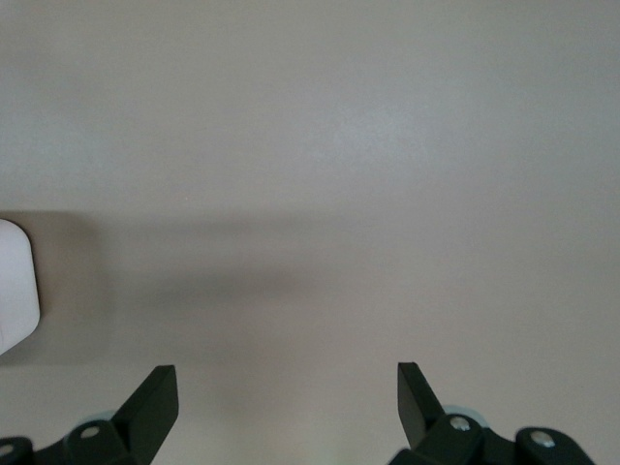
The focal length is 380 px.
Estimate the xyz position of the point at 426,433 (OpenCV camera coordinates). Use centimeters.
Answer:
(3.4, 6.0, 11.2)

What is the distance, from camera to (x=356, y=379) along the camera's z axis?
617 millimetres

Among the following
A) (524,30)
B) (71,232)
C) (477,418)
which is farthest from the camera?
(477,418)

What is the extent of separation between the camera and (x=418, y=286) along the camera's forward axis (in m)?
0.59

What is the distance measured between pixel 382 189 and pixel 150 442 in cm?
48.4

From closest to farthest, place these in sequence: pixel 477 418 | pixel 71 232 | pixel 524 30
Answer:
1. pixel 524 30
2. pixel 71 232
3. pixel 477 418

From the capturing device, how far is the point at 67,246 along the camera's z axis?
584mm

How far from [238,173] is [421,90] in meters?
0.29

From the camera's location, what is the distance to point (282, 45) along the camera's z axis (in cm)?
52.8

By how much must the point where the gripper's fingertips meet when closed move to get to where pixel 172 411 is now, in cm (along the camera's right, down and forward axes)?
(-4.4, 1.0, -1.8)

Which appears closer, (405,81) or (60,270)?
(405,81)

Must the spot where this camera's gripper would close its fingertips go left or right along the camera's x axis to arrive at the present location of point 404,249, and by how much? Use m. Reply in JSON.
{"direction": "right", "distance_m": 0.152}

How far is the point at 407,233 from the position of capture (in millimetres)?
572

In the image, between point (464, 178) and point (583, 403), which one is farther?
point (583, 403)

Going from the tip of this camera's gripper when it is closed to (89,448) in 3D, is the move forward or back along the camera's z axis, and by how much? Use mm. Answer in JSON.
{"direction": "back", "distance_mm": 67}

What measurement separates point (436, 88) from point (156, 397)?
21.15 inches

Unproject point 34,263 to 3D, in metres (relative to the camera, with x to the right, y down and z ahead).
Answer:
(-0.441, 0.046, 0.589)

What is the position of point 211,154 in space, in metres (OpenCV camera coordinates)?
(-0.150, -0.118, 0.556)

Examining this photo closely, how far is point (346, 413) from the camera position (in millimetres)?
628

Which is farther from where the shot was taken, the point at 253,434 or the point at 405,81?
the point at 253,434

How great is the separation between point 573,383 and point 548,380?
41 millimetres

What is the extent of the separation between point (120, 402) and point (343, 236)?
1.544ft

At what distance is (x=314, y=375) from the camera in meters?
0.62

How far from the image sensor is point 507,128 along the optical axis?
0.54 meters

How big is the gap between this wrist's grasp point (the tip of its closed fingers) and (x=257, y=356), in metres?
0.48

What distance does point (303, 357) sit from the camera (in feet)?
2.01

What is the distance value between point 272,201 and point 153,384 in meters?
0.45
